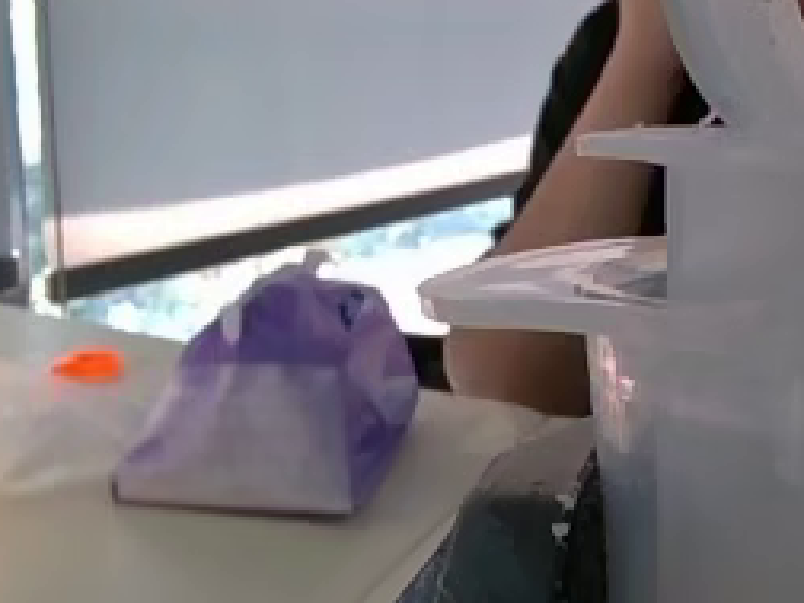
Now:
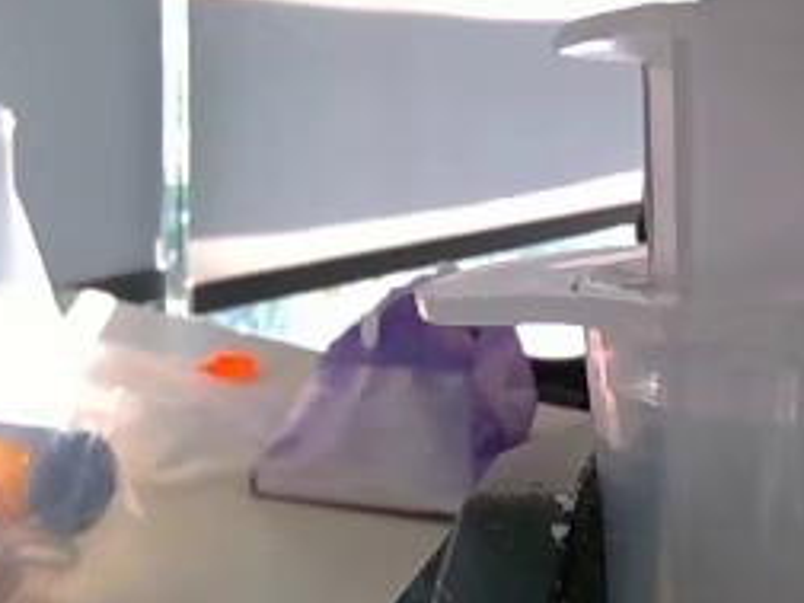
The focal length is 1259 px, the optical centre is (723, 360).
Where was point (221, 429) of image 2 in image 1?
[77, 434]
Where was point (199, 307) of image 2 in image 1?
[64, 295]
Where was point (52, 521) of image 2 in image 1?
out of view
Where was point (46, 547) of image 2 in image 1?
out of view
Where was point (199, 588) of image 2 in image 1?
out of view
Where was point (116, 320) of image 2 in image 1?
out of view
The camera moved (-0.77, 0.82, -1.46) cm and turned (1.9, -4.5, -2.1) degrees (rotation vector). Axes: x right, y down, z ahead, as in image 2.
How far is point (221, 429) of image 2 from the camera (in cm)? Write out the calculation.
In image 1: (77, 434)
Lens distortion: too large to triangulate
Estimated depth ≈ 55.7 cm
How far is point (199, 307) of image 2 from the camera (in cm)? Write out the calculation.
In image 1: (64, 295)
Lens distortion: too large to triangulate
Estimated depth ≈ 107.2 cm
